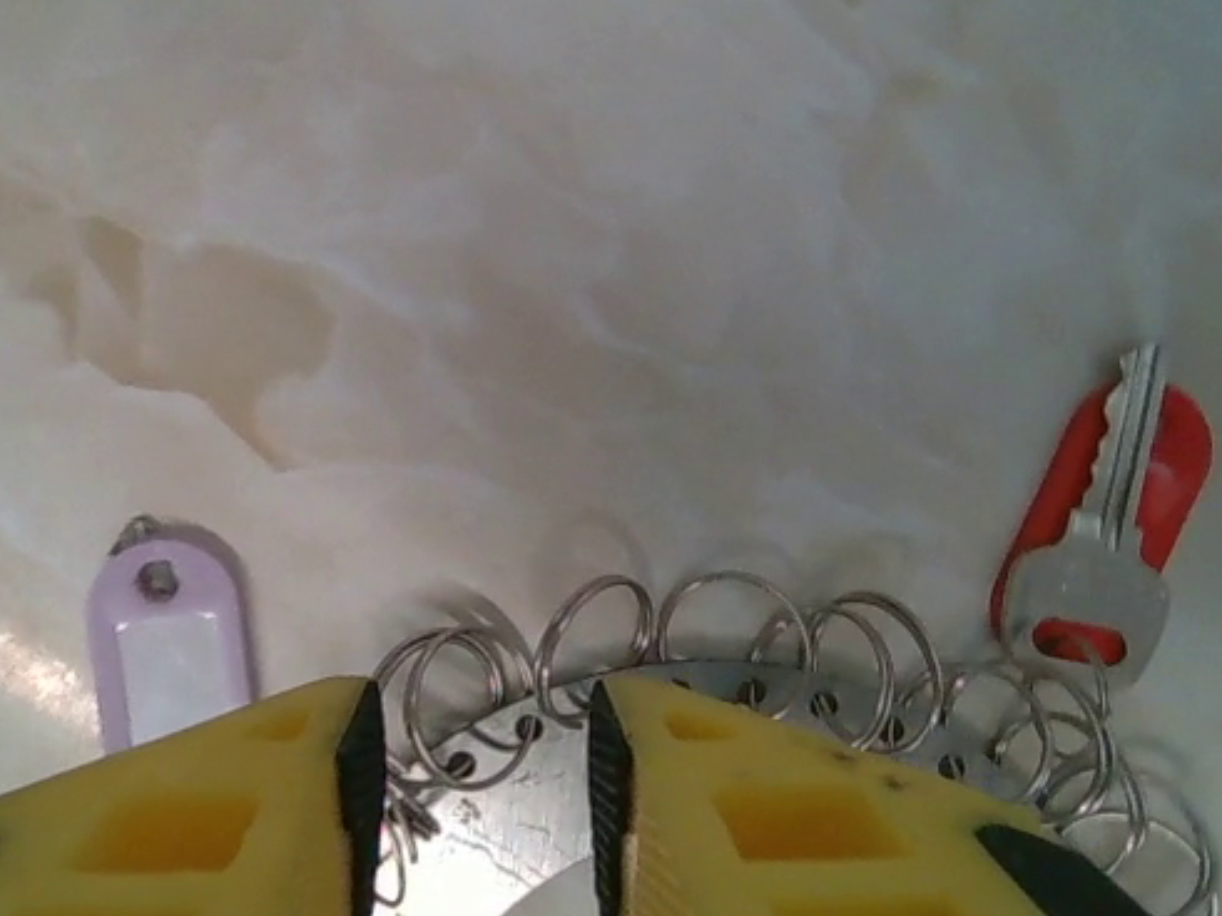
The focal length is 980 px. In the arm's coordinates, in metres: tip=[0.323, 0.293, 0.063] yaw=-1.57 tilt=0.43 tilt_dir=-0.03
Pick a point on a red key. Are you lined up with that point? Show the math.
Red key: pixel (1183, 449)
Going straight down, the gripper lands at: (481, 578)
Gap right in the picture ≈ 0.108 m
Gap up in the picture ≈ 0.019 m
Picture right, in the arm's axes = (cos(yaw), sin(yaw)) = (cos(-1.57), sin(-1.57)) = (0.001, -1.000)
Picture up, in the arm's axes = (-sin(yaw), cos(yaw)) = (1.000, 0.001)
Move = gap right × picture right + gap up × picture up = 0.108 × (0.001, -1.000) + 0.019 × (1.000, 0.001) = (0.019, -0.108) m
Goal = tip + move = (0.323, 0.293) + (0.019, -0.108) = (0.342, 0.185) m
Length of the move = √(0.019² + (-0.108)²) = 0.110 m
Lined up (within 0.02 m)? 0.110 ≥ 0.02, so no
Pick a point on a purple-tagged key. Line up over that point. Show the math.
Purple-tagged key: pixel (165, 616)
Going straight down, the gripper lands at: (481, 578)
Gap right in the picture ≈ -0.047 m
Gap up in the picture ≈ -0.005 m
Picture right, in the arm's axes = (cos(yaw), sin(yaw)) = (cos(-1.57), sin(-1.57)) = (0.001, -1.000)
Picture up, in the arm's axes = (-sin(yaw), cos(yaw)) = (1.000, 0.001)
Move = gap right × picture right + gap up × picture up = -0.047 × (0.001, -1.000) + (-0.005) × (1.000, 0.001) = (-0.005, 0.047) m
Goal = tip + move = (0.323, 0.293) + (-0.005, 0.047) = (0.318, 0.340) m
Length of the move = √((-0.005)² + 0.047²) = 0.047 m
Lined up before the move (within 0.02 m)? 0.047 ≥ 0.02, so no
